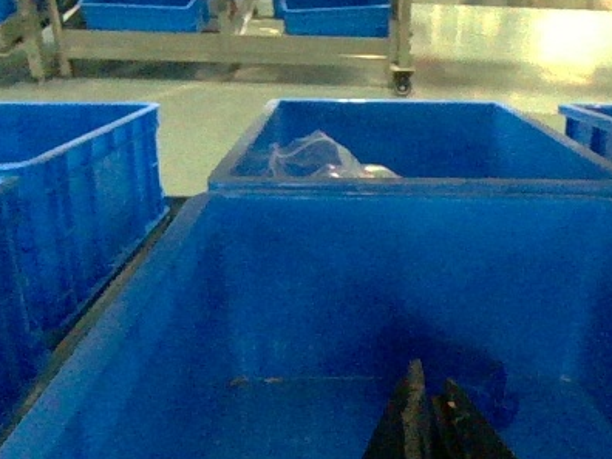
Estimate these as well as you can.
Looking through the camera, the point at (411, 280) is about 48 cm away.
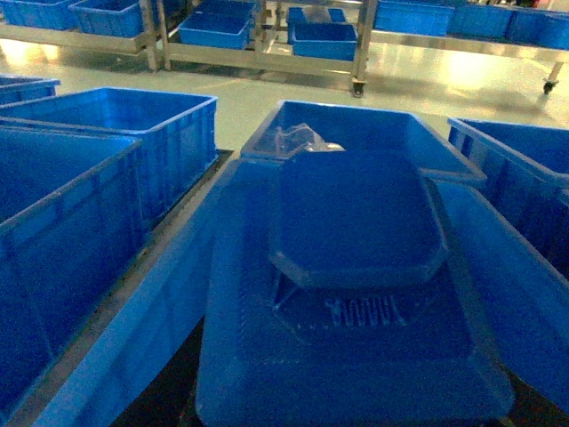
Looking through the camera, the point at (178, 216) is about 68 cm away.
